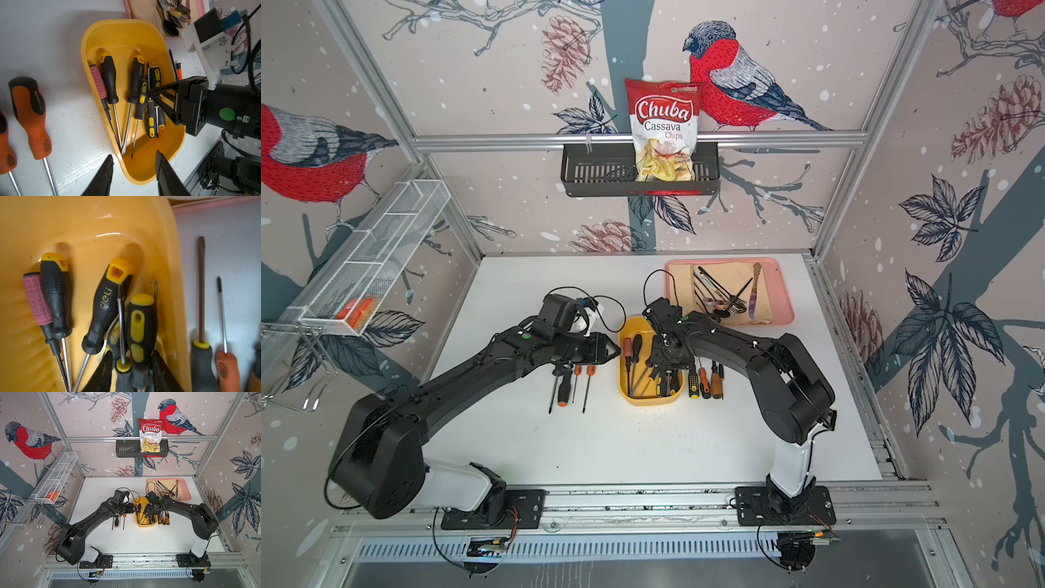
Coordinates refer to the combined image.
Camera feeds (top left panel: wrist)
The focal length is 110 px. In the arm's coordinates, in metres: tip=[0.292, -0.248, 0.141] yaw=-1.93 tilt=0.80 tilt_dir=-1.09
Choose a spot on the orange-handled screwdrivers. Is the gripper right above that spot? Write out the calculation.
Orange-handled screwdrivers: at (29, 115)
Going straight down, the gripper lands at: (95, 132)
Gap right in the image ~ -0.086 m
Gap up in the image ~ 0.033 m
Image right, in the arm's axes = (cos(yaw), sin(yaw)) = (cos(-1.93), sin(-1.93)) = (-0.352, -0.936)
Image up, in the arm's axes = (-sin(yaw), cos(yaw)) = (0.936, -0.352)
Move = gap right * image right + gap up * image up = -0.086 * (-0.352, -0.936) + 0.033 * (0.936, -0.352) = (0.061, 0.069) m
Target = tip + move = (0.292, -0.248) + (0.061, 0.069) = (0.353, -0.179) m
Distance to move = sqrt(0.061**2 + 0.069**2) = 0.092 m
Lined up (within 0.02 m)? 0.092 >= 0.02, so no
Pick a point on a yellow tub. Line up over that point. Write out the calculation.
Yellow tub: at (123, 34)
Going straight down, the gripper lands at: (95, 132)
Gap right in the image ~ 0.032 m
Gap up in the image ~ 0.164 m
Image right, in the arm's axes = (cos(yaw), sin(yaw)) = (cos(-1.93), sin(-1.93)) = (-0.352, -0.936)
Image up, in the arm's axes = (-sin(yaw), cos(yaw)) = (0.936, -0.352)
Move = gap right * image right + gap up * image up = 0.032 * (-0.352, -0.936) + 0.164 * (0.936, -0.352) = (0.142, -0.088) m
Target = tip + move = (0.292, -0.248) + (0.142, -0.088) = (0.434, -0.336) m
Distance to move = sqrt(0.142**2 + (-0.088)**2) = 0.167 m
Lined up before moving (within 0.02 m)? 0.167 >= 0.02, so no
